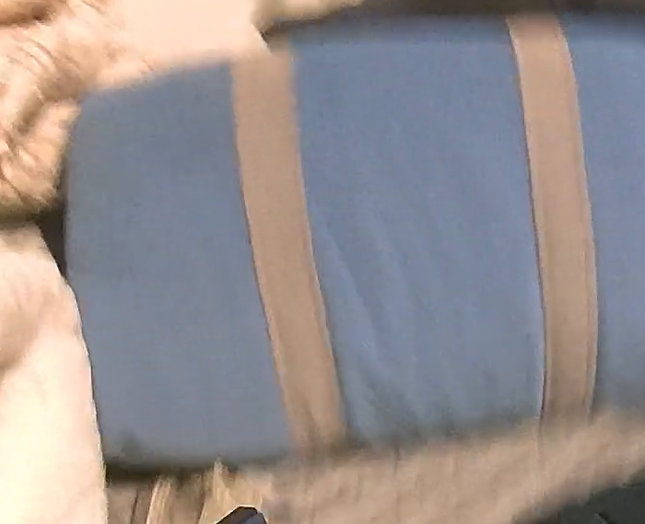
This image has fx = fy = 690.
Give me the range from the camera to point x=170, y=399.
About 49.0 centimeters.
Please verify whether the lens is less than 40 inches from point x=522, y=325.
Yes.
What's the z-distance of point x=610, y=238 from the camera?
About 45.9 centimeters.
